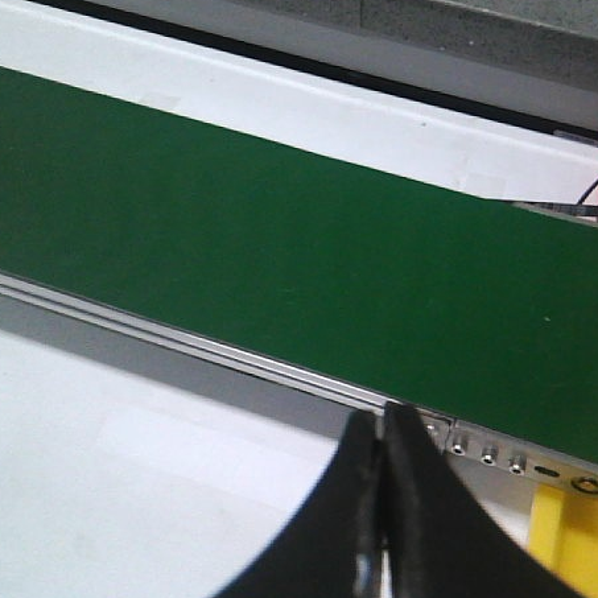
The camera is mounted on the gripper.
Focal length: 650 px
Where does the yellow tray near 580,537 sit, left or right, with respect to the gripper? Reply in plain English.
Relative to my fingers, the yellow tray near 580,537 is on my right.
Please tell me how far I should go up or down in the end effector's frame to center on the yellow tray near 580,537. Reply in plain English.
The gripper's vertical error to the yellow tray near 580,537, expressed in its own frame, is 177 mm down.
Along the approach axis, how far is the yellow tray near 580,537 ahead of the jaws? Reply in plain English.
For the fingertips to be even with the yellow tray near 580,537, the arm must advance 180 mm.
